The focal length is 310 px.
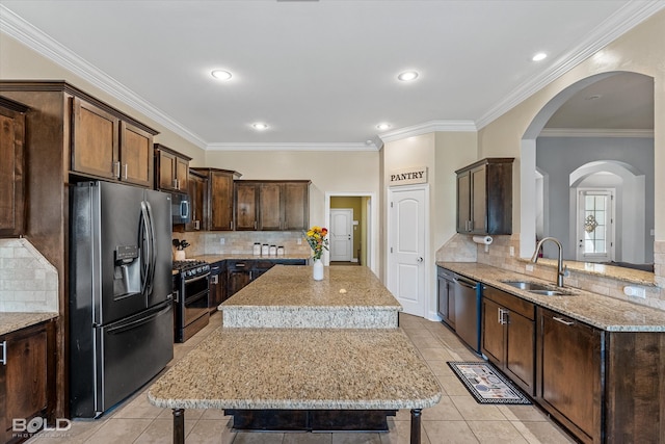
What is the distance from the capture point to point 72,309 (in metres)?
2.29

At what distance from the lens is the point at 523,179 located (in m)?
3.58

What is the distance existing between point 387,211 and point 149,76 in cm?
376

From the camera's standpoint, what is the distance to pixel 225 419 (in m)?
2.40

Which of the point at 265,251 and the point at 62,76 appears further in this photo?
the point at 265,251

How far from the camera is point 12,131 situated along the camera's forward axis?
2104 mm

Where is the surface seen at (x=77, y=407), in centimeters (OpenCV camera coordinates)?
(-188, 137, 231)

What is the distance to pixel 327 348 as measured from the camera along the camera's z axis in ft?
5.36

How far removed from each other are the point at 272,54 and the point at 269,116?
169cm

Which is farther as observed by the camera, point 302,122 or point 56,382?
point 302,122

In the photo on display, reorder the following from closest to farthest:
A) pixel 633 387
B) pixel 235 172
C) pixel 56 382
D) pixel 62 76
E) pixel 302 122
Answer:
pixel 633 387 < pixel 56 382 < pixel 62 76 < pixel 302 122 < pixel 235 172

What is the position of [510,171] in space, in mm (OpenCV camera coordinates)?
(2121, -606, 3723)

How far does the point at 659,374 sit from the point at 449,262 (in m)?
2.80

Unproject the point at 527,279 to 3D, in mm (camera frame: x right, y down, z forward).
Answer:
(2005, 588, 3219)

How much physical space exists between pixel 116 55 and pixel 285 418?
3.28 m

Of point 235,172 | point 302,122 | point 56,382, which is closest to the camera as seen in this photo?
point 56,382

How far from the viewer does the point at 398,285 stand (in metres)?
5.14

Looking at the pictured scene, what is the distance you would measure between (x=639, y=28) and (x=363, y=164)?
4116 mm

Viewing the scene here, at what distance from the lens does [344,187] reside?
236 inches

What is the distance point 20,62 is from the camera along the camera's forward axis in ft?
7.96

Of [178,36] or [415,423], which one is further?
[178,36]

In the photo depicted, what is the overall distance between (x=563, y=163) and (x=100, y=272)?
653 cm

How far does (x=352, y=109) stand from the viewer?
13.6 ft
